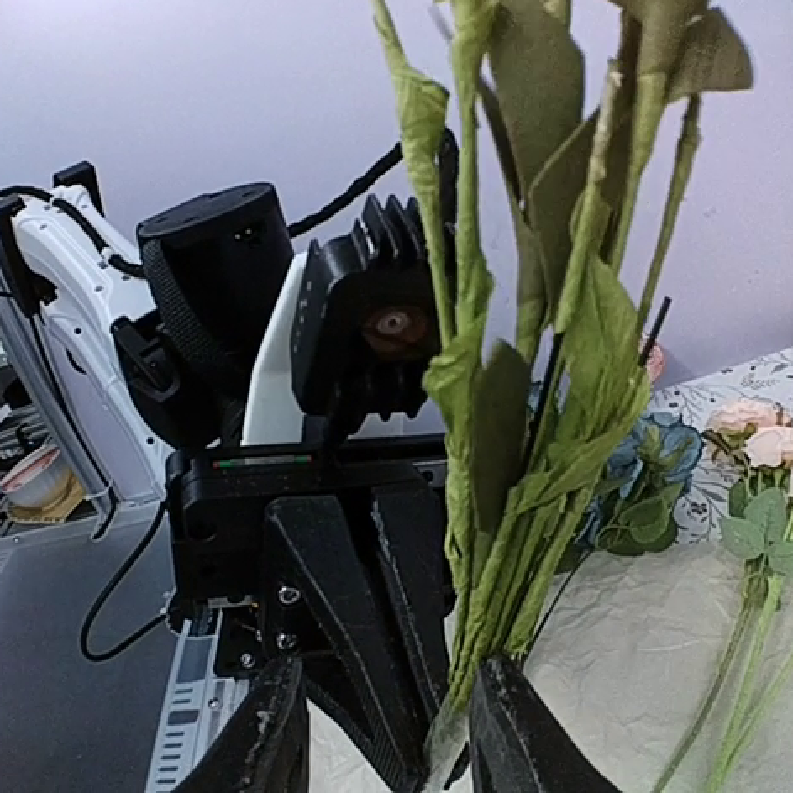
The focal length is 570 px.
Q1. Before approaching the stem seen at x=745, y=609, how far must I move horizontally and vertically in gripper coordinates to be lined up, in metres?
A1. To line the gripper up with the stem seen at x=745, y=609 in its own frame, it should move 0.267 meters right and 0.206 meters down.

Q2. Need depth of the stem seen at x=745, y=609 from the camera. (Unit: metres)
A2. The camera is 0.341 meters from the stem seen at x=745, y=609.

